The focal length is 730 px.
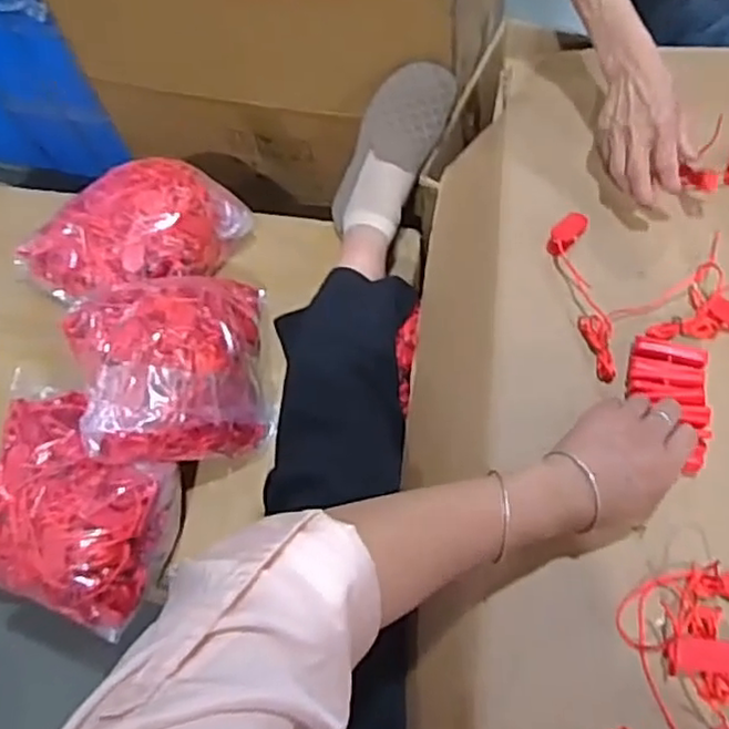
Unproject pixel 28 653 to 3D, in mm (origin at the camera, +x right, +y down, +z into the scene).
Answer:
(-440, 376, 1042)

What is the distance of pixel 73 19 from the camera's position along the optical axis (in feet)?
2.96

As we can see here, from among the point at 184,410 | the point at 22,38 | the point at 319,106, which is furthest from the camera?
the point at 22,38

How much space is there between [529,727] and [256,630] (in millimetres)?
282

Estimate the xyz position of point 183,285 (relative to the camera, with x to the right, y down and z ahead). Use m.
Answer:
(-0.191, -0.087, 0.787)

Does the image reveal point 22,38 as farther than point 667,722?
Yes

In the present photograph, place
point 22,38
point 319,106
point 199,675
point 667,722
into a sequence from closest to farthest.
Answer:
1. point 199,675
2. point 667,722
3. point 319,106
4. point 22,38

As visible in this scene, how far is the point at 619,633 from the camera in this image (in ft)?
1.77

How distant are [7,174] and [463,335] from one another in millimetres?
1063

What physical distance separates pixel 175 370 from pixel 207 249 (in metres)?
0.22

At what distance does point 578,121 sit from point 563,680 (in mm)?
507

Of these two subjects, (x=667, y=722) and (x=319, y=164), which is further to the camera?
(x=319, y=164)

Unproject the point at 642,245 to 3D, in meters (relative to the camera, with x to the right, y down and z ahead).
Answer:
(0.264, -0.114, 0.663)

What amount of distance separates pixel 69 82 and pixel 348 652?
1.01m

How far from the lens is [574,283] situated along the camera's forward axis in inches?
25.35

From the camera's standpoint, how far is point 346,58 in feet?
2.97

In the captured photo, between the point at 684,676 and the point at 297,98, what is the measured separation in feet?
2.52

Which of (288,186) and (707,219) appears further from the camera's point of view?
(288,186)

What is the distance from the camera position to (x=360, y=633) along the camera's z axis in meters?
0.40

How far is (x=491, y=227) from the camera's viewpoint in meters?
0.69

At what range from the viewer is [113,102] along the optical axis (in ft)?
3.42

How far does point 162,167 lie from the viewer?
2.787 feet

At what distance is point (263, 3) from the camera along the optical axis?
2.791ft
